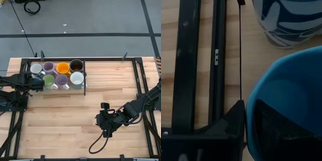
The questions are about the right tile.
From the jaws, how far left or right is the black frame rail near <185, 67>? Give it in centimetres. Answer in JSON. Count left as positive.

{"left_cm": 10.2}

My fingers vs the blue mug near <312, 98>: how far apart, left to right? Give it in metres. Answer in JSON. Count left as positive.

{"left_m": -0.064}

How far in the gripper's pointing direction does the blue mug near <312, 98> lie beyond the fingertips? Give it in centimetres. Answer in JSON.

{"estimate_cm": 3.2}

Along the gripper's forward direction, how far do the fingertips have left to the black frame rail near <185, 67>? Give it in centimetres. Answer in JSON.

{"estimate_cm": 15.0}

